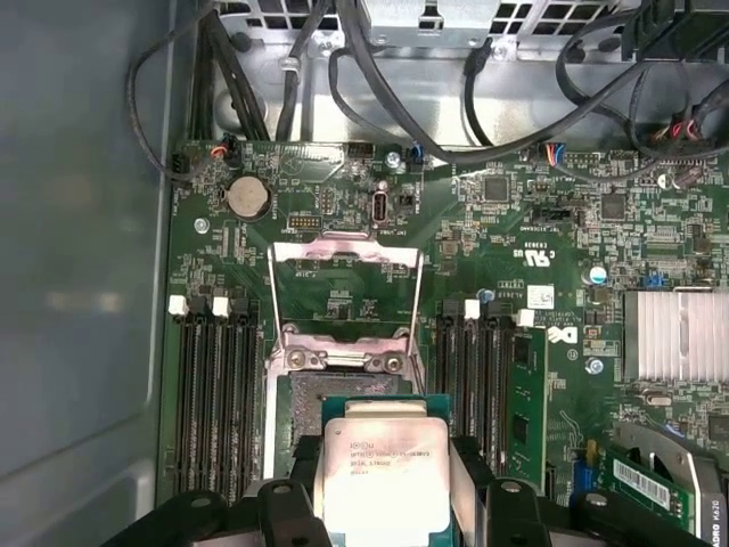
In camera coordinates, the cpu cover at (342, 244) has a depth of 22.2 cm.
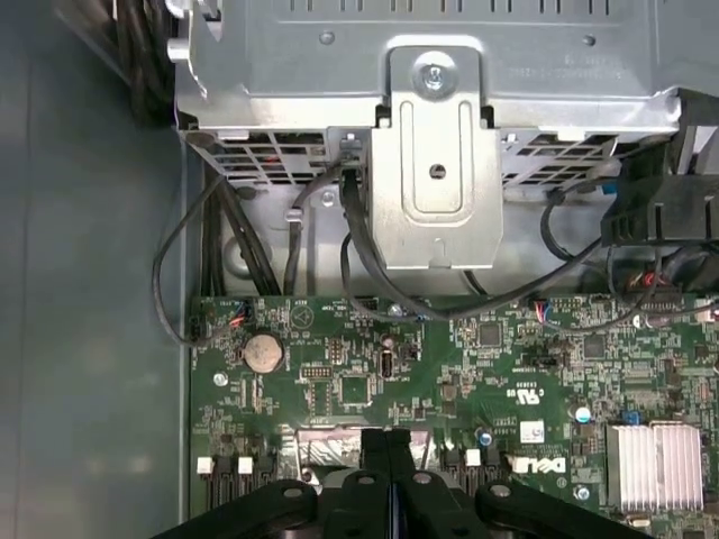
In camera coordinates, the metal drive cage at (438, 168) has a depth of 16.8 cm.
